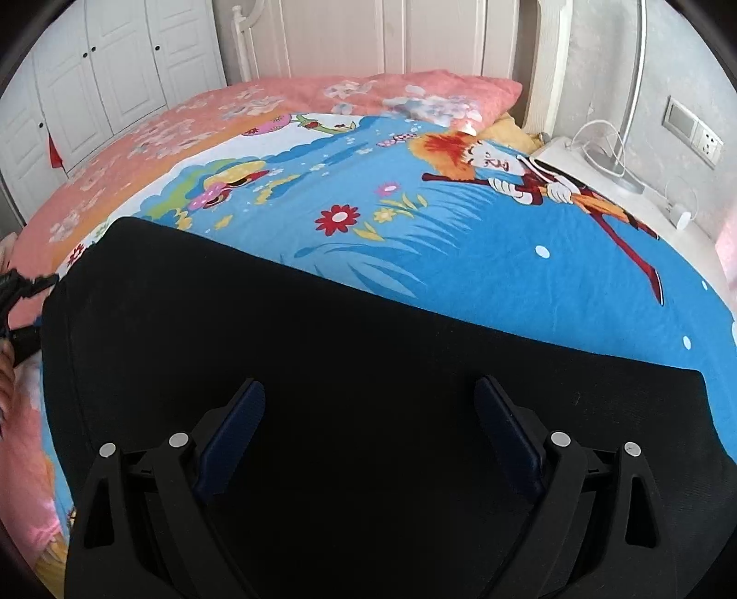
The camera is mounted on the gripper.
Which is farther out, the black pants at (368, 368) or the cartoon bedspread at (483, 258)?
the cartoon bedspread

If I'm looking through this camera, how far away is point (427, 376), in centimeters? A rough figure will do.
around 12 centimeters

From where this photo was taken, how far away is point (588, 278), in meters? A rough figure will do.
around 0.17 meters

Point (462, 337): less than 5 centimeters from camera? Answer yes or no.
no

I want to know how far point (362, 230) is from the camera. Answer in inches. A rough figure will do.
around 8 inches

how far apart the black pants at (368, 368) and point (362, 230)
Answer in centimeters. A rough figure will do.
around 12 centimeters

